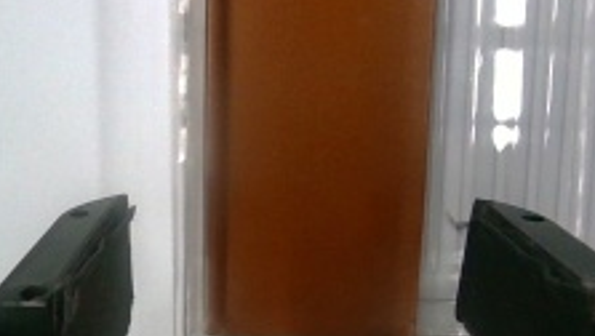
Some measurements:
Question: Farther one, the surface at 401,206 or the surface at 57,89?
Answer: The surface at 57,89

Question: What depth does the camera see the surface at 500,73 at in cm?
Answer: 18.8 centimetres

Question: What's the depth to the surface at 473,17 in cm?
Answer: 18.7 centimetres

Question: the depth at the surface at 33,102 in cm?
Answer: 18.1 centimetres

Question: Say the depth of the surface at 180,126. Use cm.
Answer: 18.4 centimetres

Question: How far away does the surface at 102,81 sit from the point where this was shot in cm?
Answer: 18.2 centimetres

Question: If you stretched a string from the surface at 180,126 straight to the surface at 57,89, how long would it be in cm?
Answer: 4.1 centimetres

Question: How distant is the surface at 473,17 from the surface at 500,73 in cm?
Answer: 1.9 centimetres

